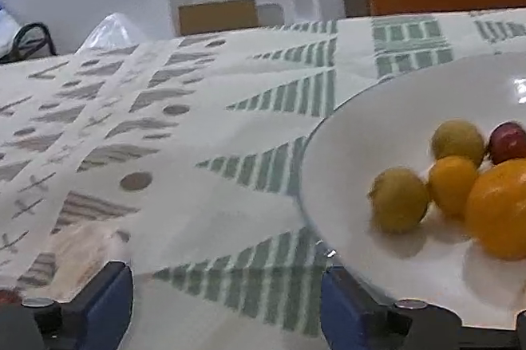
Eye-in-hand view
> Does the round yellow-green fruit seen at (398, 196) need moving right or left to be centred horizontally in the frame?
left
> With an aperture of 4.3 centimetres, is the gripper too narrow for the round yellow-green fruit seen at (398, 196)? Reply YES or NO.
NO
